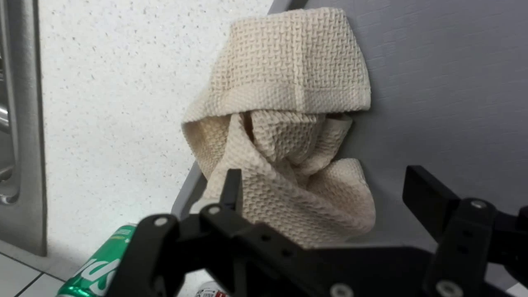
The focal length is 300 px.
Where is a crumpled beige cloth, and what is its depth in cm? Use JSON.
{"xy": [288, 74], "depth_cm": 20.0}
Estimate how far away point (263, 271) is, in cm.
8.5
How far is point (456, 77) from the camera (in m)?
0.226
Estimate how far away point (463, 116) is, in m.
0.236
